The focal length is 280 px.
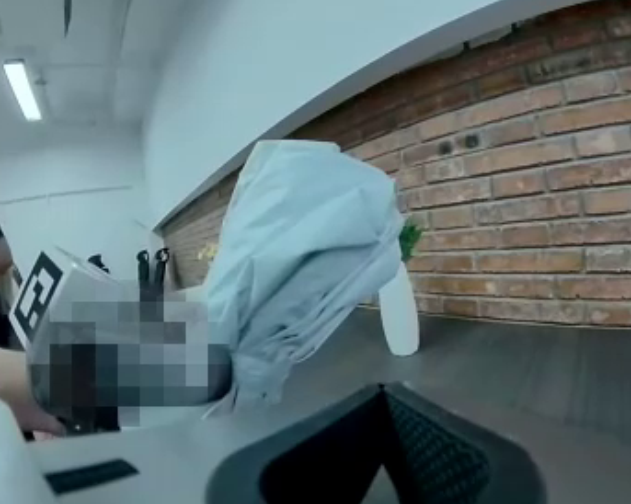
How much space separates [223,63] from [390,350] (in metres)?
1.490

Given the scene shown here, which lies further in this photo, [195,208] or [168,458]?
[195,208]

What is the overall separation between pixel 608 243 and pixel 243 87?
1.355m

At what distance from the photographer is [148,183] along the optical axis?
345.3cm

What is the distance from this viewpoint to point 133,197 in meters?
3.738

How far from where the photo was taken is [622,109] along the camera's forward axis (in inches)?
11.16

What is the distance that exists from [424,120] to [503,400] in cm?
66.0

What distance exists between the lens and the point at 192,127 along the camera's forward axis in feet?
5.680

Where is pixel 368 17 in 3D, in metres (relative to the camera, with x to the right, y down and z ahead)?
(0.102, -0.589, 0.566)

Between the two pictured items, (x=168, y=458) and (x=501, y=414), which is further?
(x=168, y=458)

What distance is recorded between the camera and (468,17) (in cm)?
39.2

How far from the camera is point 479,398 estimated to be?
350mm

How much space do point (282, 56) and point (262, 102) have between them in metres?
0.193

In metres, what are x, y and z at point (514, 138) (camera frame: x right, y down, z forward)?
(0.419, -0.252, 0.475)

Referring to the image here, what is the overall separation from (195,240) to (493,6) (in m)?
2.582

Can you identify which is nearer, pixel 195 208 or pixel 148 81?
pixel 195 208

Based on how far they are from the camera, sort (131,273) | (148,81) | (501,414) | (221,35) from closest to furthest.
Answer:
(501,414) < (221,35) < (148,81) < (131,273)

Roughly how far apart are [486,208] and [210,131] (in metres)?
1.449

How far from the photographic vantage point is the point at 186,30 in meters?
1.742

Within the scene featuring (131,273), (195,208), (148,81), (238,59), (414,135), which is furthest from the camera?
(131,273)

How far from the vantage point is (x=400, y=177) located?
0.739 m

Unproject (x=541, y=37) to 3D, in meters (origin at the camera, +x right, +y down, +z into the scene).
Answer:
(0.448, -0.467, 0.370)

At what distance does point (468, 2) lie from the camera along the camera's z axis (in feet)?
1.225
